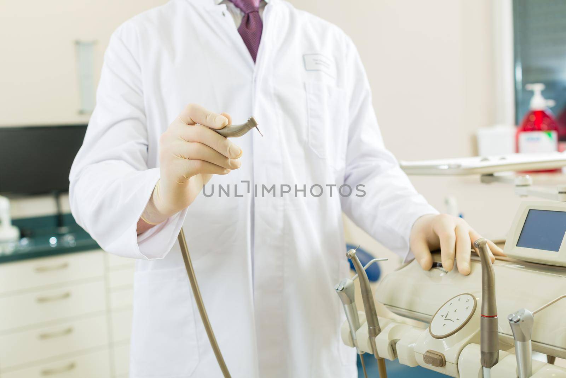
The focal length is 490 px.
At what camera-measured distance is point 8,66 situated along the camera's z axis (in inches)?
93.9

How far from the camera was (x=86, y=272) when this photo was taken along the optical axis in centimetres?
216

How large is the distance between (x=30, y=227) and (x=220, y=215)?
6.42ft

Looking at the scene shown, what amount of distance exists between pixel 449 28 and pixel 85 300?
6.56 ft

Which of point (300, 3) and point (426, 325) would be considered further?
point (300, 3)

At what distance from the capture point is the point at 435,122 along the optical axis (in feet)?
7.40

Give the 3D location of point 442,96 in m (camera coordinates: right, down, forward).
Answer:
(0.72, -0.42, 2.23)

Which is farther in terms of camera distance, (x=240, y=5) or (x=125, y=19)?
(x=125, y=19)

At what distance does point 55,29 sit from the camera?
245 cm

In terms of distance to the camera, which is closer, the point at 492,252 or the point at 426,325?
the point at 492,252

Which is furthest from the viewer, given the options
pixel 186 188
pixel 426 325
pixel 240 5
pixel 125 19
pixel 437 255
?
pixel 125 19

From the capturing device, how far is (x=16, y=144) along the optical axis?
2359mm

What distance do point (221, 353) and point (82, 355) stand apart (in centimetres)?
157

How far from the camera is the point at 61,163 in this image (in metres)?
2.45

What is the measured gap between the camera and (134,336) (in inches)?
35.3

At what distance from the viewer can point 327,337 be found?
0.93 metres

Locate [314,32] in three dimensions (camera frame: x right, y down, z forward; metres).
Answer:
(0.07, -0.33, 1.04)

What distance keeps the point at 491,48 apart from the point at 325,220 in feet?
5.48

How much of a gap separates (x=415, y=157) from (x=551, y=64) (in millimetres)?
700

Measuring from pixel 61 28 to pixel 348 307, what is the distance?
7.81 ft

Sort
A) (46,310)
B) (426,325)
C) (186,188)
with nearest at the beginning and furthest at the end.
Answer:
(186,188)
(426,325)
(46,310)

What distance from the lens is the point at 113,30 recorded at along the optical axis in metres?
2.52

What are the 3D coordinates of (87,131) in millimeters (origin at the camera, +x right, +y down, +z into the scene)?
(-334, -98, 840)
